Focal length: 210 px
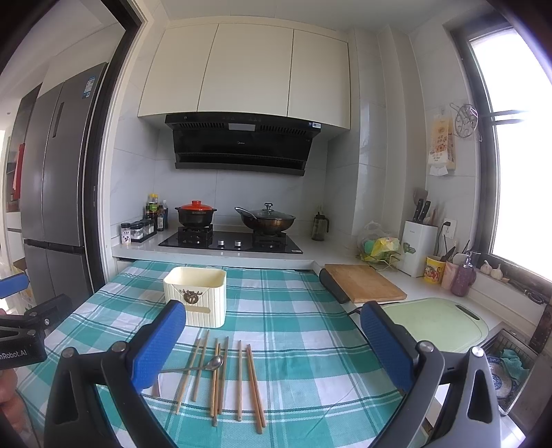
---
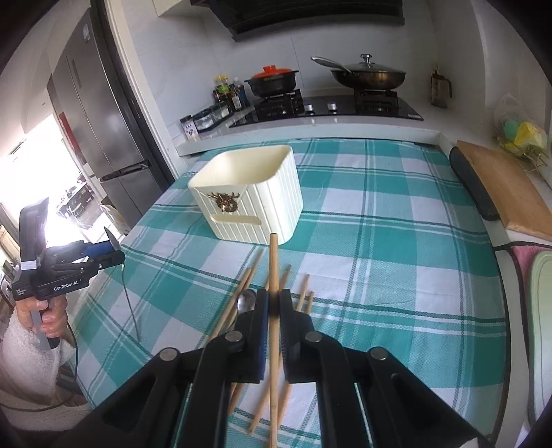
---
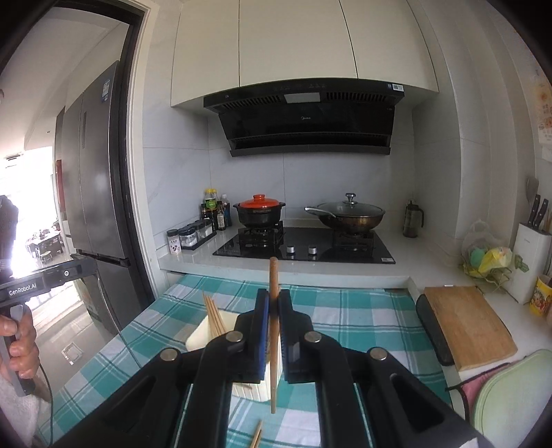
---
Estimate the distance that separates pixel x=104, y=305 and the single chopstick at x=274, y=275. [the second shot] Somewhere around 18.1 in.
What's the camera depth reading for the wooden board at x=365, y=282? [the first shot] Roughly 27.4 in from the viewpoint.
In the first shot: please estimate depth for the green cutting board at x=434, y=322 It's about 16.9 in away.
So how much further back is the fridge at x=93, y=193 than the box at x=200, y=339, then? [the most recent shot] The gap is 17.6 in.
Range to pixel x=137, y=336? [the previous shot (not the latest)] Roughly 11.3 in from the viewpoint.
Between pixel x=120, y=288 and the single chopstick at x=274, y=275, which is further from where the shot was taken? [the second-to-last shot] Pixel x=120, y=288 is the more distant one.
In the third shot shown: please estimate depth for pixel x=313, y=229 I'd estimate 45.2 in.
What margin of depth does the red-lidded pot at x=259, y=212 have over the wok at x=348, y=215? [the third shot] I'd say 6.1 in.
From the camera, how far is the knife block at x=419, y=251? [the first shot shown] 31.1 in.
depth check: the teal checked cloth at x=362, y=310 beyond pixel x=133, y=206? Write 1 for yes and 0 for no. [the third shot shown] 0
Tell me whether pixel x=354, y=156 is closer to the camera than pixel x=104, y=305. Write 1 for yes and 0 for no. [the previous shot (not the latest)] 0
